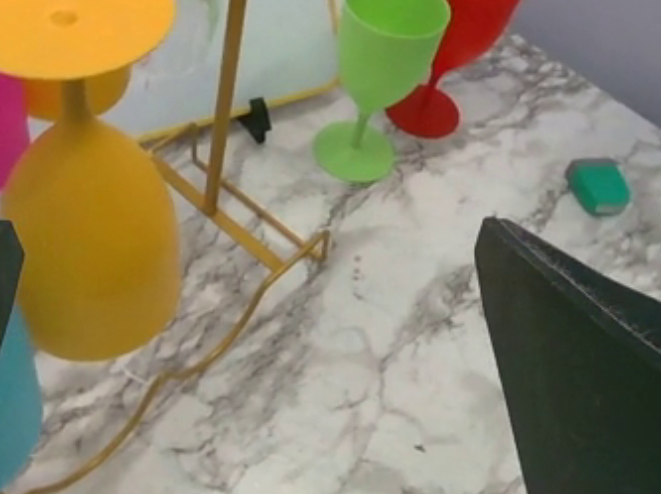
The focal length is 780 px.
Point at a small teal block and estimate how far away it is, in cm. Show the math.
Position in the image: (596, 179)
Opposite edges: (585, 160), (613, 215)
Span in pixels = √((613 - 585)² + (215 - 160)²) = 62 px
Real span ≈ 5.5 cm
Depth = focal length · real span / span in pixels = 780 · 5.5 / 62 = 69.2 cm
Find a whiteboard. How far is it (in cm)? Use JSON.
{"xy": [286, 52], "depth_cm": 70.6}
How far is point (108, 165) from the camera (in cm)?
30.8
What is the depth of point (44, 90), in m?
0.422
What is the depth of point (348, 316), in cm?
59.1
